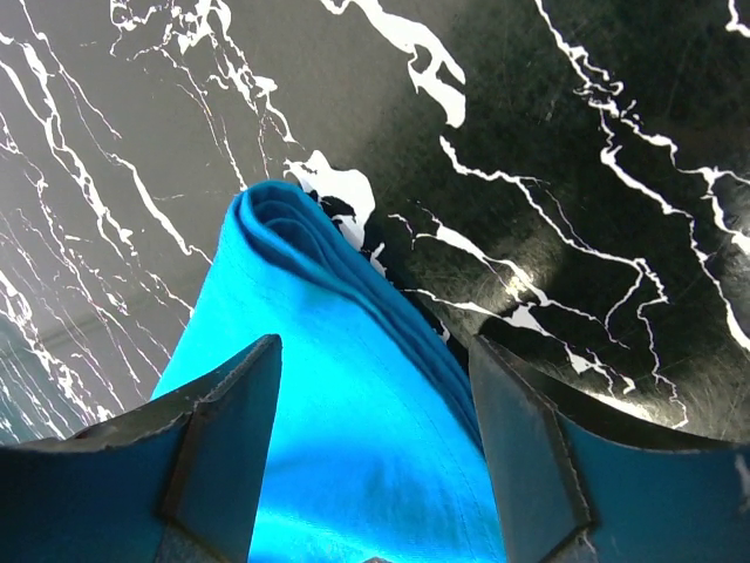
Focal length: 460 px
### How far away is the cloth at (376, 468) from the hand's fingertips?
5.8 centimeters

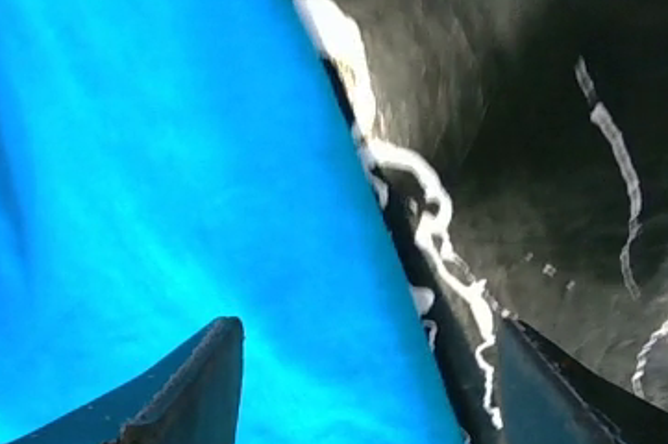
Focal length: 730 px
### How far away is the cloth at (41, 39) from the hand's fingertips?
11.0 centimeters

